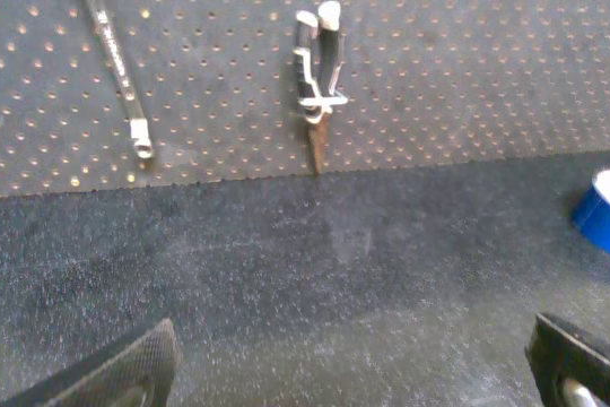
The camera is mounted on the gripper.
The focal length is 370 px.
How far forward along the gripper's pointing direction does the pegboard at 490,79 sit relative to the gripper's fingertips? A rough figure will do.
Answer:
36 cm
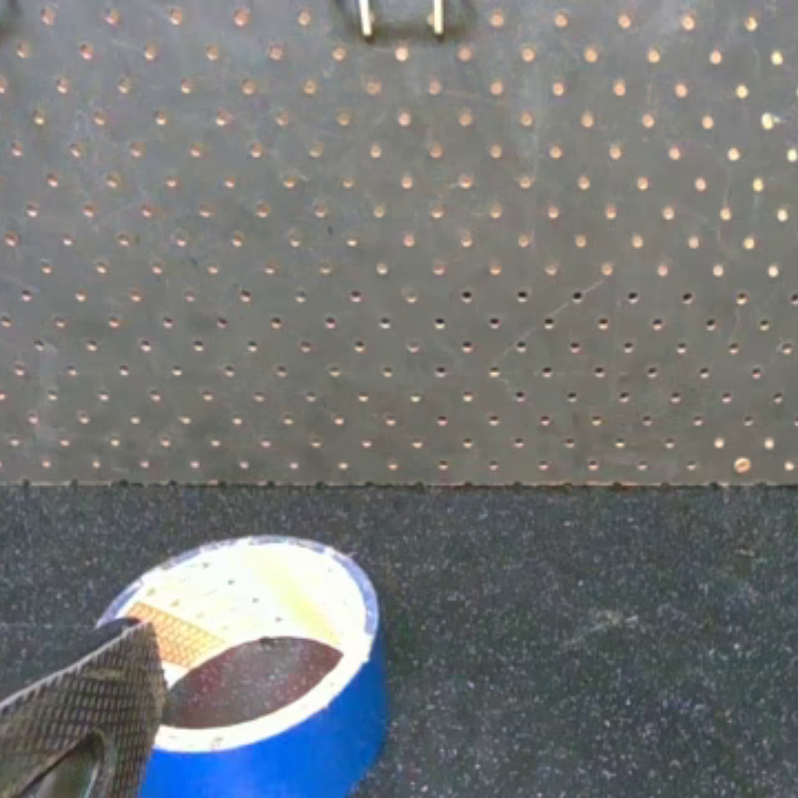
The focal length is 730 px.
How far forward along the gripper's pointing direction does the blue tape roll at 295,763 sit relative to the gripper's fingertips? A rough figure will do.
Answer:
7 cm
